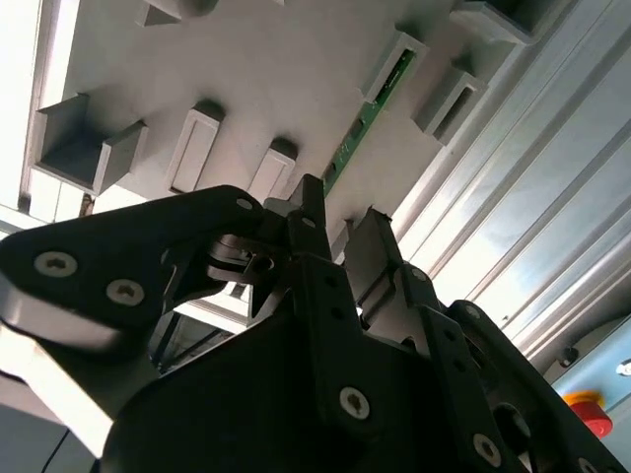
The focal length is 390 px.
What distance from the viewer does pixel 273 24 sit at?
0.199 meters

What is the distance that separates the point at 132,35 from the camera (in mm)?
203

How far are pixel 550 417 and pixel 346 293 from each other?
0.186ft

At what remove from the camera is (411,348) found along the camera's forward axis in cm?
9.7

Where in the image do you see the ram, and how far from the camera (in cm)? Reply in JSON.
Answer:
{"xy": [367, 116], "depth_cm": 20.5}

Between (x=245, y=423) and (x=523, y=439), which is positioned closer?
(x=245, y=423)

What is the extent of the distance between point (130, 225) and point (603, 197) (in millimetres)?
280

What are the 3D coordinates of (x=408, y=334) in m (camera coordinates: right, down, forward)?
(0.025, 0.026, 0.101)

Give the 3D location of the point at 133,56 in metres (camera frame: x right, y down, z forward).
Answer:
(-0.097, -0.095, 0.208)

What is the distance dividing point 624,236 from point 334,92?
0.221m

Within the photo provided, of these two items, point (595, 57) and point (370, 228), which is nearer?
point (370, 228)

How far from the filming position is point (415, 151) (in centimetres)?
23.1

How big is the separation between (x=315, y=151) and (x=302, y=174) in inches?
0.66

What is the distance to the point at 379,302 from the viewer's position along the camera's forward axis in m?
0.125

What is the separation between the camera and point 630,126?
22.5 cm

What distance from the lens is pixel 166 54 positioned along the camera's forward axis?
0.207 m

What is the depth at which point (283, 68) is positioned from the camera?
0.209 metres

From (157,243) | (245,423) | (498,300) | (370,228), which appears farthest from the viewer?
(498,300)
